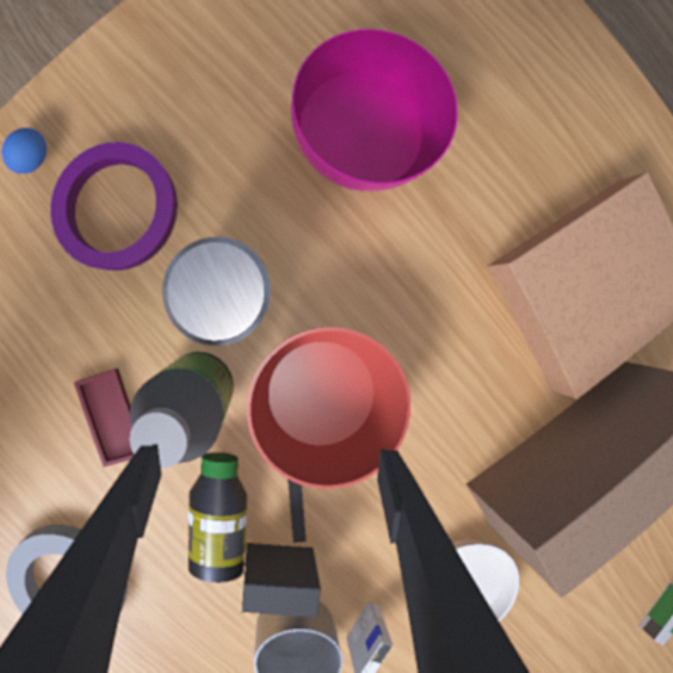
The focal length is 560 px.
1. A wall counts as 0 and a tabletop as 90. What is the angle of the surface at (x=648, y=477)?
90°
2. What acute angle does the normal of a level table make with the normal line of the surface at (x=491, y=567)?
0°
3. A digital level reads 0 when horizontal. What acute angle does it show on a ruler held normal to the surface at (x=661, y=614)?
0°
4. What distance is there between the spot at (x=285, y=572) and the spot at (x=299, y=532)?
5.1 cm
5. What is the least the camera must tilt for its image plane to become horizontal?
8°
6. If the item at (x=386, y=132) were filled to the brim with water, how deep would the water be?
6.7 cm
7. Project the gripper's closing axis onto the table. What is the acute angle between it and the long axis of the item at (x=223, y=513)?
87°
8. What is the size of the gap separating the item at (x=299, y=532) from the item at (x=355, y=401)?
2.3 cm
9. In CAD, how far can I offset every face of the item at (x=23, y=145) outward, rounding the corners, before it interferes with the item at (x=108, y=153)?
2.4 cm
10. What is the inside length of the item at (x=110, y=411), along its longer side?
6.8 cm
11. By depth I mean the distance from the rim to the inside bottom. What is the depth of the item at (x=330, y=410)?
6.5 cm
